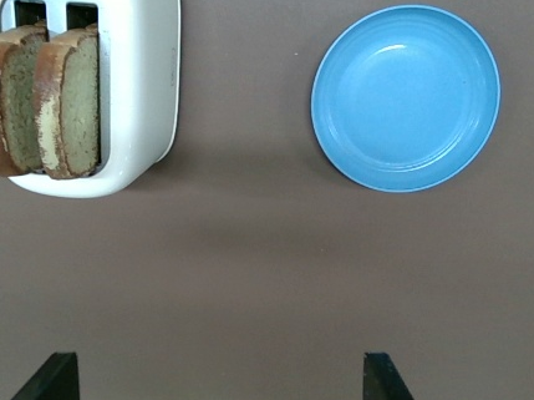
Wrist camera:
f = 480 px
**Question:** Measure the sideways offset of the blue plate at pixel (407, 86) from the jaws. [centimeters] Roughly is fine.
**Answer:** 18 cm right.

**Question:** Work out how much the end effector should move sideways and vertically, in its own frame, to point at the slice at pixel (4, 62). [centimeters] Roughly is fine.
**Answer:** 16 cm left, then 13 cm up.

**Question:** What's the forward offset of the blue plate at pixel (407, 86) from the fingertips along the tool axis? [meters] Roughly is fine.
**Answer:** 0.37 m.

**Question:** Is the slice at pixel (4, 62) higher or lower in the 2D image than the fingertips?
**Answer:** Higher.

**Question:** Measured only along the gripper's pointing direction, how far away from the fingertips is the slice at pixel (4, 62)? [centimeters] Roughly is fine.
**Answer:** 17 cm.

